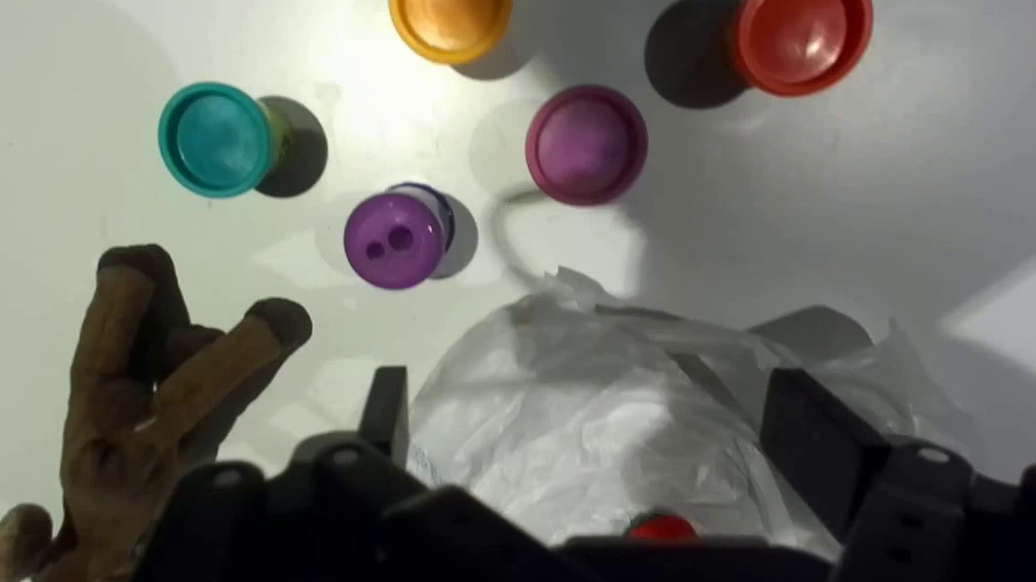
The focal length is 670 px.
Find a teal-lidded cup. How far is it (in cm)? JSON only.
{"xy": [224, 134], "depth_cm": 29.2}
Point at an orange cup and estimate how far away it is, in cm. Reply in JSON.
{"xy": [449, 3], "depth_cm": 26.6}
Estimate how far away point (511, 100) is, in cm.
32.6
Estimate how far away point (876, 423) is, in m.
0.300
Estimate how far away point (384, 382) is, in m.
0.146
